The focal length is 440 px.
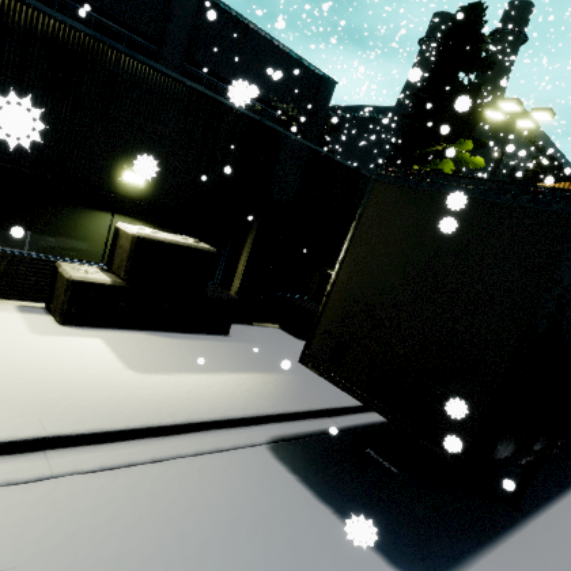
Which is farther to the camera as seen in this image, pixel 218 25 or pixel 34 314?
pixel 218 25

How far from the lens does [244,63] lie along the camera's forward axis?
1861 centimetres

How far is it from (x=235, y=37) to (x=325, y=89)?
5.37 metres

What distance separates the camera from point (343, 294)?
19.2ft

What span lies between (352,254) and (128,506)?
4.00 metres

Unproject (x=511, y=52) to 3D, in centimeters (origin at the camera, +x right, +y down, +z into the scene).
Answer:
(2051, -2121, 4343)

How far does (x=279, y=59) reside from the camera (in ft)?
64.7

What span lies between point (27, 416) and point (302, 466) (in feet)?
12.1

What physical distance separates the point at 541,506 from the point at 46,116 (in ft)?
35.6

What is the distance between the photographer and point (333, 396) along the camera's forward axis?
8639 millimetres

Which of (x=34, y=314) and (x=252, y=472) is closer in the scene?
(x=252, y=472)

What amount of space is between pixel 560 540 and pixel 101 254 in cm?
946

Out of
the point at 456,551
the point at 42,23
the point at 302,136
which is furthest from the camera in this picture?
the point at 302,136

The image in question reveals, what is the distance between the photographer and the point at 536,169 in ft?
107

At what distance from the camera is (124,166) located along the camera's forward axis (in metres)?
8.55

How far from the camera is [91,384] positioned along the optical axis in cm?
586

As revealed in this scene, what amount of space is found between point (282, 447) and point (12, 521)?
12.4 feet

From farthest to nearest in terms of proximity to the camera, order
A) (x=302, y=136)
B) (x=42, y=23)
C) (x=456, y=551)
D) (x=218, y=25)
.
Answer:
(x=302, y=136) → (x=218, y=25) → (x=42, y=23) → (x=456, y=551)

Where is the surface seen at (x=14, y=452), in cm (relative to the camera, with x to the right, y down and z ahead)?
(-287, 176, 426)

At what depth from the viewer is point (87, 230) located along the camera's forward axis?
341 inches

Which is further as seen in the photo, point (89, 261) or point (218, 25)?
point (218, 25)

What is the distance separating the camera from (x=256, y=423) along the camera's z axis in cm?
672

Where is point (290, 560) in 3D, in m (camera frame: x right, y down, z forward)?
(0.04, 2.81, 4.27)
